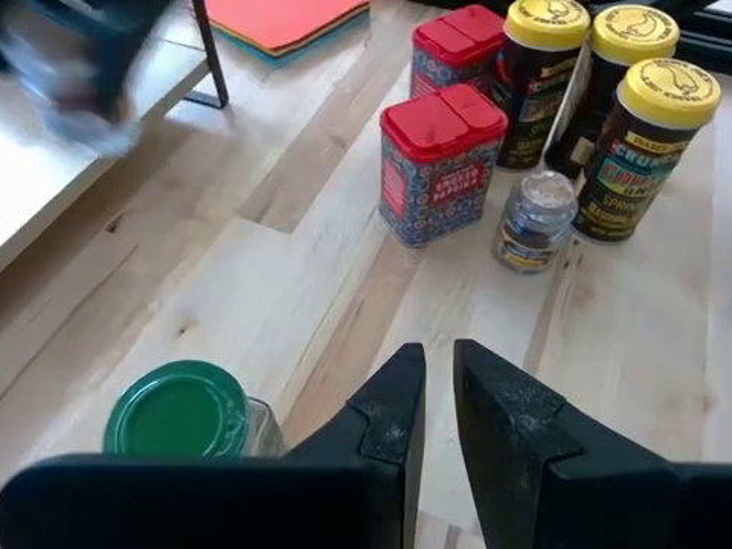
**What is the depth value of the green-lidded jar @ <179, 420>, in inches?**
6.1 in

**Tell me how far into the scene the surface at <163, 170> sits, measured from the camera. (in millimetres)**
373 mm

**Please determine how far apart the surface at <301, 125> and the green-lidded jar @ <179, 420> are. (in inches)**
11.8 in

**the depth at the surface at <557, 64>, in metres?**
0.297 m

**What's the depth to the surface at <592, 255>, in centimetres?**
32.4 cm

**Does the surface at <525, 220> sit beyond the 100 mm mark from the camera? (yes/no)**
yes

